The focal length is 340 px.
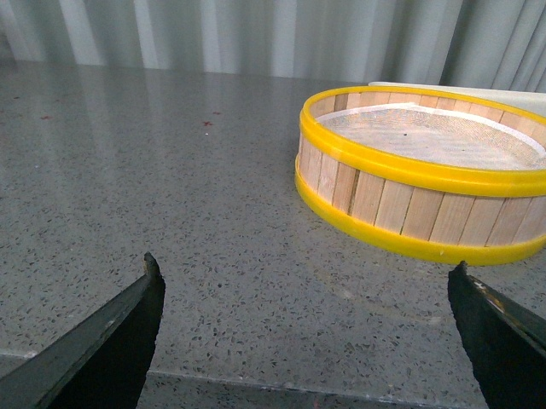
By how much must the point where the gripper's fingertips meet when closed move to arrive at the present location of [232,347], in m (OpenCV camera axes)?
(-0.028, 0.046, 0.064)

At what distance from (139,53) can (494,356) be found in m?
0.835

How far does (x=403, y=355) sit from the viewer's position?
165 mm

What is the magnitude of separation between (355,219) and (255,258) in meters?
0.075

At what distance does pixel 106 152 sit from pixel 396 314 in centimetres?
31.8

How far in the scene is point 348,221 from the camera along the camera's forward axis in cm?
24.2

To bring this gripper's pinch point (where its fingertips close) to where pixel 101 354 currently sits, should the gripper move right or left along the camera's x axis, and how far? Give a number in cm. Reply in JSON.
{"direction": "left", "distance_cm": 4.4}

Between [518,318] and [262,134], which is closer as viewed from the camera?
[518,318]

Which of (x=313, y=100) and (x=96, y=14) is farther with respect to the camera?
(x=96, y=14)

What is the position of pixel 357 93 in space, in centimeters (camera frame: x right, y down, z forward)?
(9.2, -12.5, 36.4)

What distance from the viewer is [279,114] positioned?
494 millimetres

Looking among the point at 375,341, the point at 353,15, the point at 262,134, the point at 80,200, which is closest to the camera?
the point at 375,341

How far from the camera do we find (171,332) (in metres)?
0.171

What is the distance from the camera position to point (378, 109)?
38.0cm

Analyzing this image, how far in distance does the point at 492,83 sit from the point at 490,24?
0.374 ft

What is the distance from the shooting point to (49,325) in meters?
0.171

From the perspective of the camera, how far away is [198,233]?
242 millimetres

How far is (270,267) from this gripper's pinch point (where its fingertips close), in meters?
0.115

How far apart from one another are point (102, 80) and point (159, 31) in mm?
165

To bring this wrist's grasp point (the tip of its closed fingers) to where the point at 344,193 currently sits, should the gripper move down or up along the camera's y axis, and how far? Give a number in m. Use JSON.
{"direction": "up", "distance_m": 0.032}

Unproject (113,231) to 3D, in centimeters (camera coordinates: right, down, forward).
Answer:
(-11.2, 1.5, 23.9)

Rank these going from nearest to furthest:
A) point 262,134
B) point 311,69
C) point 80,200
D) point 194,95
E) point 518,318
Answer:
point 518,318, point 80,200, point 262,134, point 194,95, point 311,69

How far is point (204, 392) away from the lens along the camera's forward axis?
151mm

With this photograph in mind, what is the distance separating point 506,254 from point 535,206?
3.6 cm

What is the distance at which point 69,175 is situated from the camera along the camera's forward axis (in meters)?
0.309

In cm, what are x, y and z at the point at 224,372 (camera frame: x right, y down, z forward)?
(-2.2, 7.5, 15.5)

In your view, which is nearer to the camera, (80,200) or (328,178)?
(328,178)
